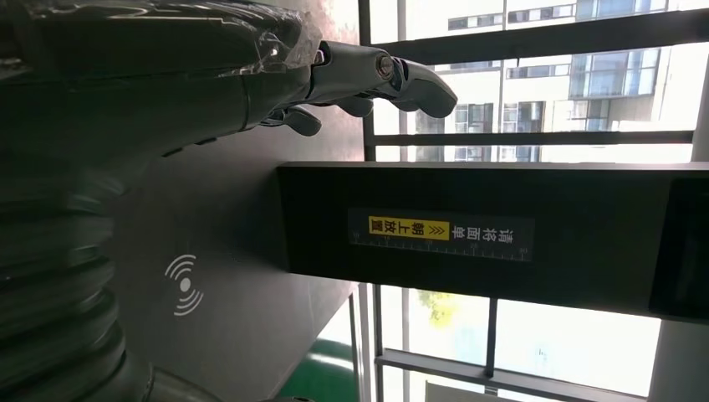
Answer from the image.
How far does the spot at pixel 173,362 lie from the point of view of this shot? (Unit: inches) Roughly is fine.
12 in from the camera.
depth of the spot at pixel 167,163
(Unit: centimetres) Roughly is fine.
It's about 29 cm away.
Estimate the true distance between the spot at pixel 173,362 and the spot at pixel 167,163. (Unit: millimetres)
Approximately 171 mm.
